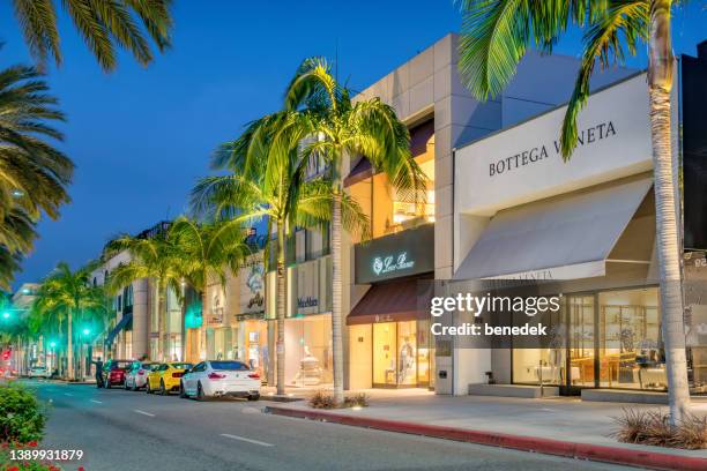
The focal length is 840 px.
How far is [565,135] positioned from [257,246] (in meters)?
29.3

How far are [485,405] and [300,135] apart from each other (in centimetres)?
851

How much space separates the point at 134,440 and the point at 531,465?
24.6 feet

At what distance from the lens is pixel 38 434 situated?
11.6m

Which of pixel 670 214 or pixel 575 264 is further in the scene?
pixel 575 264

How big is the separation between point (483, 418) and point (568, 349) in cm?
644

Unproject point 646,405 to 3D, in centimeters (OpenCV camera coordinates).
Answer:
(666, 388, 1917)

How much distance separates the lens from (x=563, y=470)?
11.1 metres

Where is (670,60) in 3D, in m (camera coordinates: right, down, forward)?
(4.93, -2.72, 13.10)

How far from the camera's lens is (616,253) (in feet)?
65.1

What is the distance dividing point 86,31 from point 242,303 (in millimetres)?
31998

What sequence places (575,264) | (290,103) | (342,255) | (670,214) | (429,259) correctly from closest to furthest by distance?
(670,214) → (575,264) → (290,103) → (429,259) → (342,255)

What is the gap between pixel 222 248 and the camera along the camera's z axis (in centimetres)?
3541

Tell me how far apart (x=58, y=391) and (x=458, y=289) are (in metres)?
22.9

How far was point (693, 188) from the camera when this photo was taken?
18062mm

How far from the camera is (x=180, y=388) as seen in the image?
105ft

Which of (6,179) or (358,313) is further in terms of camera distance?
(358,313)

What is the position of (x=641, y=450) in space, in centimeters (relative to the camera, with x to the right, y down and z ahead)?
(403, 301, 1178)

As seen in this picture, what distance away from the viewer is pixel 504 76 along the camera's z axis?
13.9 meters

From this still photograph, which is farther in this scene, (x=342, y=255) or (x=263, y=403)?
(x=342, y=255)

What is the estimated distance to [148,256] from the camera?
47.5m

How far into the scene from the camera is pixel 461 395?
83.6ft

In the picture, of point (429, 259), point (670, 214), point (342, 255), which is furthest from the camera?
point (342, 255)
